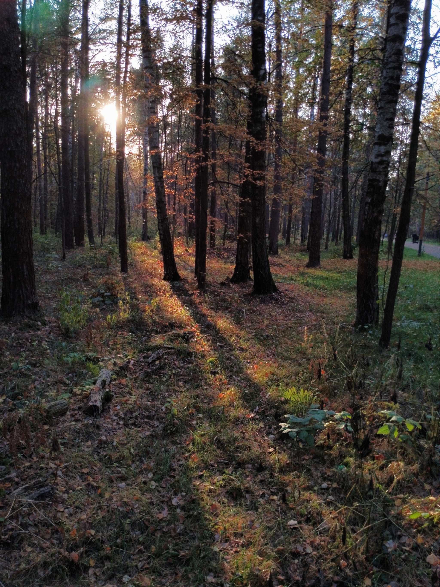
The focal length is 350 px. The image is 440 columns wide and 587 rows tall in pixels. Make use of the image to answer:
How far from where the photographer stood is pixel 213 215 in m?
21.0

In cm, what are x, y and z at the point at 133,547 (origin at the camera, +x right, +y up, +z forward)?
(-72, -212, 294)

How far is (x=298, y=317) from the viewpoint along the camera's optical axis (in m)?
8.98

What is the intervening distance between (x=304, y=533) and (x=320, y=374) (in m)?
2.61

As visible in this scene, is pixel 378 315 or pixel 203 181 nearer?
pixel 378 315

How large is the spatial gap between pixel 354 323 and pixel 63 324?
19.6ft

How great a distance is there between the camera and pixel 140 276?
12.1 metres

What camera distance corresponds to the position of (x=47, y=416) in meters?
4.28

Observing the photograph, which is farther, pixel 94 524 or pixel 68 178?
pixel 68 178

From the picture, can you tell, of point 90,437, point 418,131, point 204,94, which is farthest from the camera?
point 204,94

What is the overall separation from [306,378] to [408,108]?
9.33 metres

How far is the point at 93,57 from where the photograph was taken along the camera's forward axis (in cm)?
1330

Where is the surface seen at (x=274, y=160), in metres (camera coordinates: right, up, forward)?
(2.96, 7.30, 19.31)

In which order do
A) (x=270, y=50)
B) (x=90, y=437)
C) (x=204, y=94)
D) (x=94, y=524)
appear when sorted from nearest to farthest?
(x=94, y=524)
(x=90, y=437)
(x=204, y=94)
(x=270, y=50)

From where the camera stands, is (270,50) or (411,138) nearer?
(411,138)

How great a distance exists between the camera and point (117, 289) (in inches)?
374

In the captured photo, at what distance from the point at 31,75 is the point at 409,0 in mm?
14063

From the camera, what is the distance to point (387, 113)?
6586 mm

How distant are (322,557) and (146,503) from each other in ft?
5.30

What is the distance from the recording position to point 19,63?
20.5ft

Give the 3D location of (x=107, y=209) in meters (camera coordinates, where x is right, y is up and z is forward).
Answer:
(-11.82, 8.85, 37.09)

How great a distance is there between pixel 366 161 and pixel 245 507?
24.7 m

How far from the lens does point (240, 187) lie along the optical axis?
9484 mm
